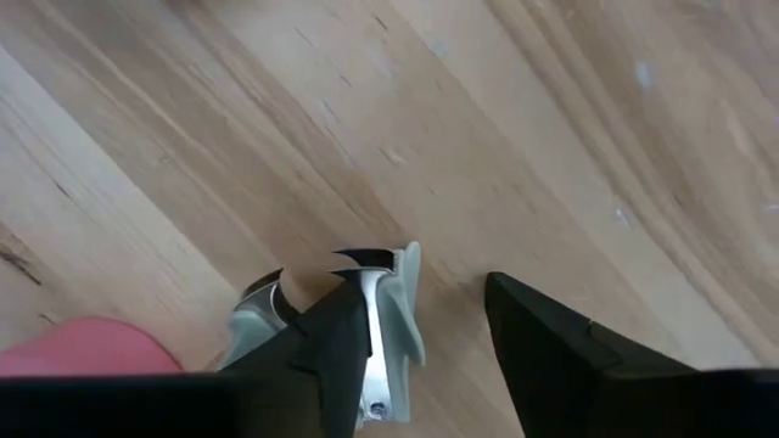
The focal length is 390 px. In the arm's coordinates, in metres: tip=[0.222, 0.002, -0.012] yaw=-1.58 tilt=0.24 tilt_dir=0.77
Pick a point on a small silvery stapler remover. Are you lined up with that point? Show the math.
Small silvery stapler remover: at (399, 303)
Where the gripper would land: (435, 282)
Error right in the image ~ -0.009 m
Error up in the image ~ -0.001 m
Image right, in the arm's axes = (cos(yaw), sin(yaw)) = (cos(-1.58), sin(-1.58)) = (-0.009, -1.000)
Image up, in the arm's axes = (-sin(yaw), cos(yaw)) = (1.000, -0.009)
Move = error right * image right + error up * image up = -0.009 * (-0.009, -1.000) + (-0.001) * (1.000, -0.009) = (-0.001, 0.009) m
Target = tip + move = (0.222, 0.002) + (-0.001, 0.009) = (0.221, 0.011) m
Length of the move = sqrt((-0.001)**2 + 0.009**2) = 0.009 m
Lined up (within 0.02 m)? 0.009 < 0.02, so yes
